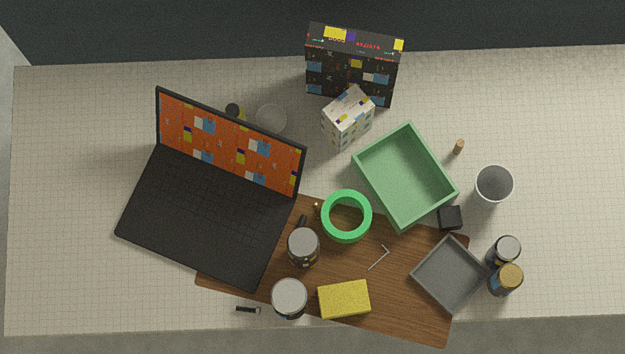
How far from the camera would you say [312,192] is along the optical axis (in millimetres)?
2170

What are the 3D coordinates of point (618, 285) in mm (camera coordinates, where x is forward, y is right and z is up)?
(2115, 646, -229)

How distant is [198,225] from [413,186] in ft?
1.542

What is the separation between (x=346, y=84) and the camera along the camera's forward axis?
2.119 metres

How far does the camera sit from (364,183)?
2.171m

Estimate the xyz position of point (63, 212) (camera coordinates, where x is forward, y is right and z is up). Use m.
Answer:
(2.164, -0.538, -0.077)

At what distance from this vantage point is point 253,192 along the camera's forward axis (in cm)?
215.8

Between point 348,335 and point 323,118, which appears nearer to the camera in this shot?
point 323,118

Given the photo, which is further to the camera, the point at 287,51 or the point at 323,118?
the point at 287,51

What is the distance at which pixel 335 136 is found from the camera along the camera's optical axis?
2101mm

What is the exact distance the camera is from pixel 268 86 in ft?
7.319

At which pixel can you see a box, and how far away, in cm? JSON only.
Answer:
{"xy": [347, 118], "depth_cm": 204.2}

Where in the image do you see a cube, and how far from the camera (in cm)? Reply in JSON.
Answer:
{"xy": [449, 218], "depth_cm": 210.7}

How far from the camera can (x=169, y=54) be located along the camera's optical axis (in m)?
2.391

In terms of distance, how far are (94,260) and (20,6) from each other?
1.826ft

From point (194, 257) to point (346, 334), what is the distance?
930 mm

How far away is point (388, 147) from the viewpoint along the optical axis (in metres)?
2.190

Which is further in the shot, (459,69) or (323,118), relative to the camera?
(459,69)

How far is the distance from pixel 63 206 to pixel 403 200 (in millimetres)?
735
